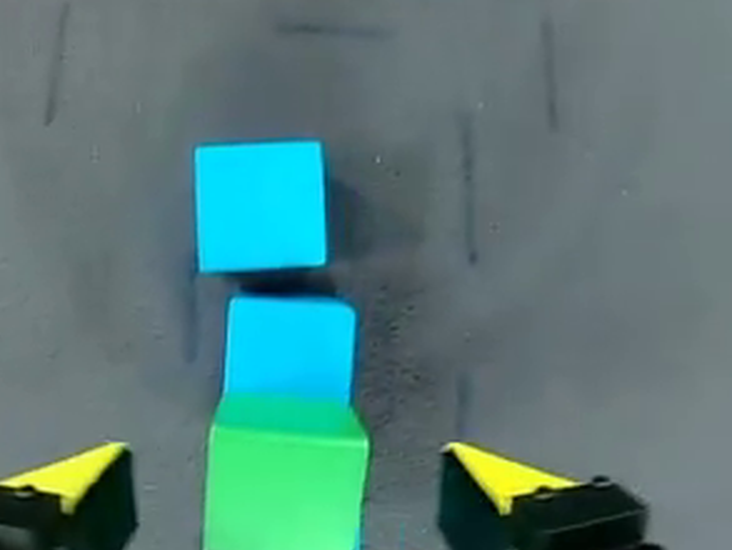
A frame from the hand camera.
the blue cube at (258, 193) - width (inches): 1
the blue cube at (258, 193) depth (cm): 12
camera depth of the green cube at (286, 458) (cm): 9
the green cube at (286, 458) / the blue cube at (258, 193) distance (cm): 6
